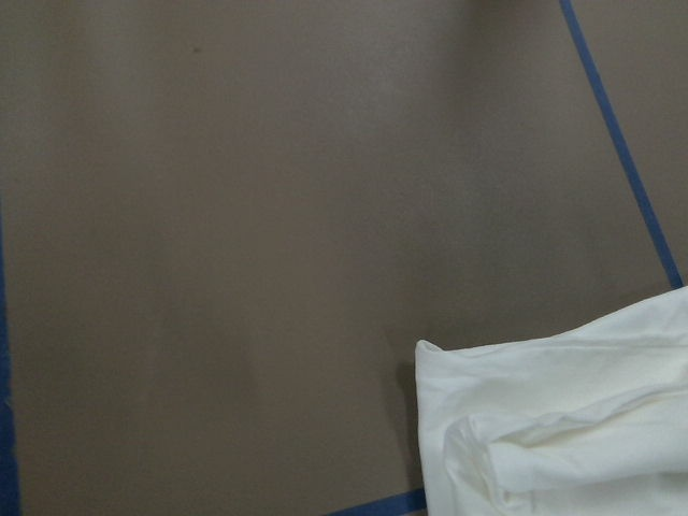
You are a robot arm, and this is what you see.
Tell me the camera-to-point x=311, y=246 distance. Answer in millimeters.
301 mm

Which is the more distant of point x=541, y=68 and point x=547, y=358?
point x=541, y=68

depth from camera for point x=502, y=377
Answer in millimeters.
287 mm

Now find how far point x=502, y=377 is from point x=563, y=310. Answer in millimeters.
64 mm

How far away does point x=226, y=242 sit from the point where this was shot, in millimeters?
294 mm

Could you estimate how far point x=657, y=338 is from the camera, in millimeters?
310 mm

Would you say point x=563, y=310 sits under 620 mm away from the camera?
yep

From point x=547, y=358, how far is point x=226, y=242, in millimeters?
201 mm

